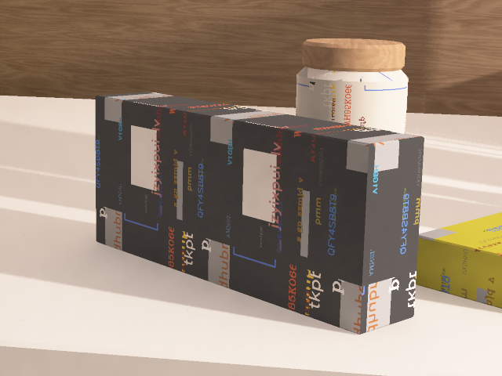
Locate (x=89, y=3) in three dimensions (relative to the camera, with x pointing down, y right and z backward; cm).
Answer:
(-67.1, -58.5, -375.9)

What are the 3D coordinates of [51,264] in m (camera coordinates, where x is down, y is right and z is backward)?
(0.041, -0.107, -0.556)

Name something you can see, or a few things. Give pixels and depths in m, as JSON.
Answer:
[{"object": "box", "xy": [263, 204], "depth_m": 0.493}]

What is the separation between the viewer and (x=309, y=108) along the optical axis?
0.591 m

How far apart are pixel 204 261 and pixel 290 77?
2971mm

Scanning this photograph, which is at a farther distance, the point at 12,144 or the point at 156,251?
the point at 12,144

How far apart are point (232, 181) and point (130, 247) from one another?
9.8 centimetres

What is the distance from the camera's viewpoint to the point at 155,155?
0.550 m

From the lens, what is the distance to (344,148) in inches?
17.74

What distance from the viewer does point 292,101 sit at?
137.11 inches

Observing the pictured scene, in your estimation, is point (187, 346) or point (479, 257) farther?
point (479, 257)

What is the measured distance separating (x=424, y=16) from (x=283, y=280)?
2.858 m

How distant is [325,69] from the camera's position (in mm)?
584

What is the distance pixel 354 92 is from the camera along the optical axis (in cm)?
57.6

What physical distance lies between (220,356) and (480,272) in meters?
0.148

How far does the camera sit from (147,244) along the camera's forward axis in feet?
1.857

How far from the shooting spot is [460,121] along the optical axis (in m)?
1.140

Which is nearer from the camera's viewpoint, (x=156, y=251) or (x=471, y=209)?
(x=156, y=251)
